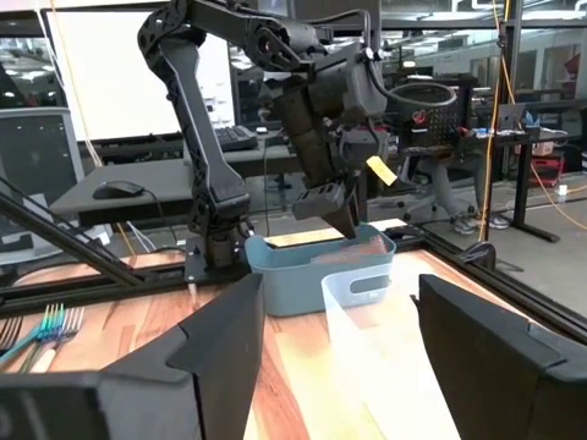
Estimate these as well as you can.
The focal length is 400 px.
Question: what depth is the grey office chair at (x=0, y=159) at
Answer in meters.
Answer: 1.674 meters

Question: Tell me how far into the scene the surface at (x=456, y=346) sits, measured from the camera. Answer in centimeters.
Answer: 8.1 centimeters

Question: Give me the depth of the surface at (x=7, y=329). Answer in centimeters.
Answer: 55.6 centimeters

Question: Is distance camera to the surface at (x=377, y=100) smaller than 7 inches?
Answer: Nope

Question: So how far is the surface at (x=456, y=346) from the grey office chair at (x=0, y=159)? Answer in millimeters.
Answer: 2043 millimeters

